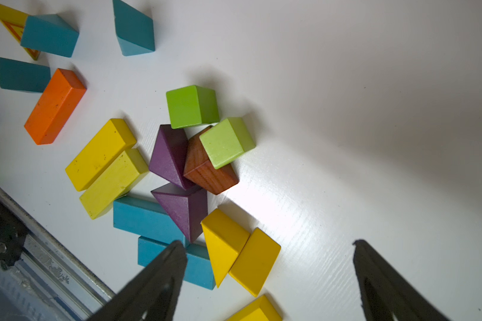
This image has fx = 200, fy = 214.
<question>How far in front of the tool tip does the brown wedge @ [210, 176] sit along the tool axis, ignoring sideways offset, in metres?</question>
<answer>About 0.080 m</answer>
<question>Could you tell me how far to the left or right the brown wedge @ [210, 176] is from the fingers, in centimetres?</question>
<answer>4.7 cm to the left</answer>
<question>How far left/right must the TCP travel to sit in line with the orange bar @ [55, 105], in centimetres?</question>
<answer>22.9 cm to the left</answer>
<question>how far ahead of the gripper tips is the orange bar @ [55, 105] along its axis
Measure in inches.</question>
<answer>About 5.8 in</answer>
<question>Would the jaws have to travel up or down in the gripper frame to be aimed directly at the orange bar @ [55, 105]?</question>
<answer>Up</answer>
